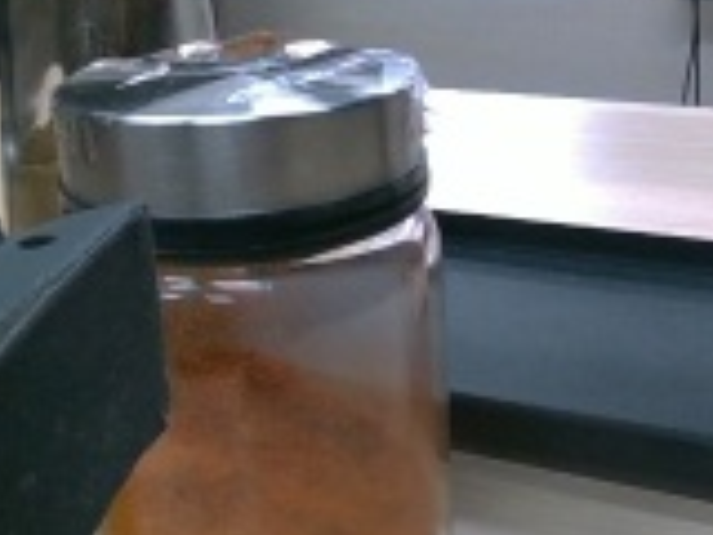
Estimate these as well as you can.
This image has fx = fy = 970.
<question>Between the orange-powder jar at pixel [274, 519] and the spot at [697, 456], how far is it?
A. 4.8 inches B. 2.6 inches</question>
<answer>A</answer>
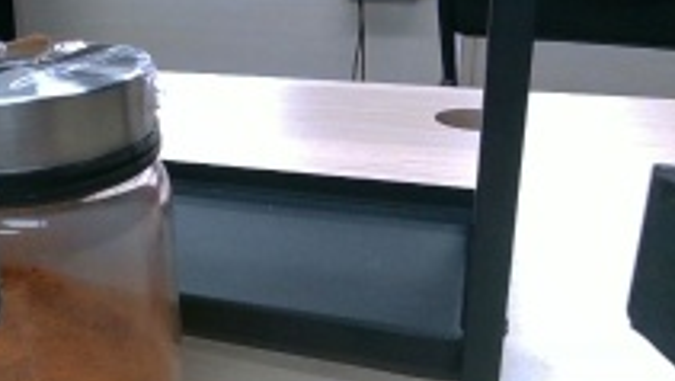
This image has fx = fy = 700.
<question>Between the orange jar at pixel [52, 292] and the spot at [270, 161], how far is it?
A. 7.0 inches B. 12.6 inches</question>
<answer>B</answer>
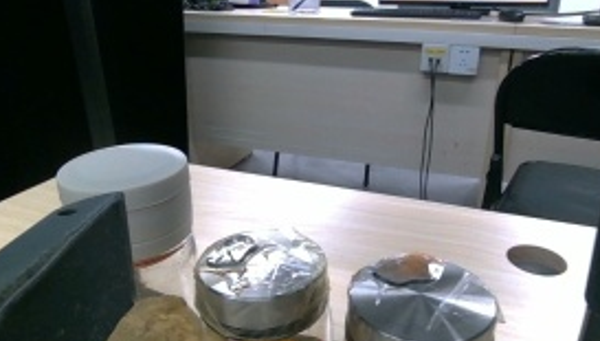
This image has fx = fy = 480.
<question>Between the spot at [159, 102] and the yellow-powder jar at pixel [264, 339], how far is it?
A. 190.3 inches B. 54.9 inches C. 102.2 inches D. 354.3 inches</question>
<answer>B</answer>
